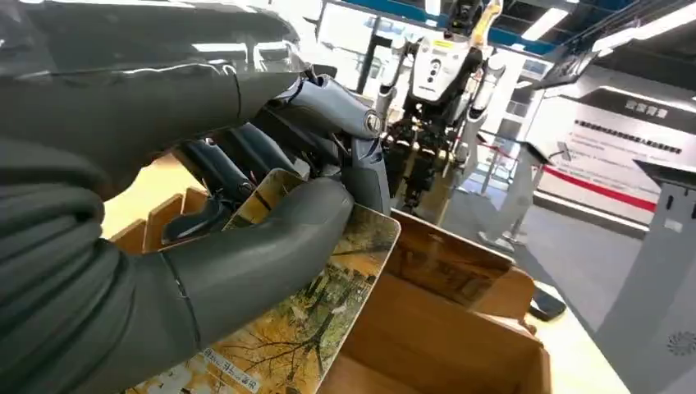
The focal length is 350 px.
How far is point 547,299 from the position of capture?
487 mm

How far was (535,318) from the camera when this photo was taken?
446mm

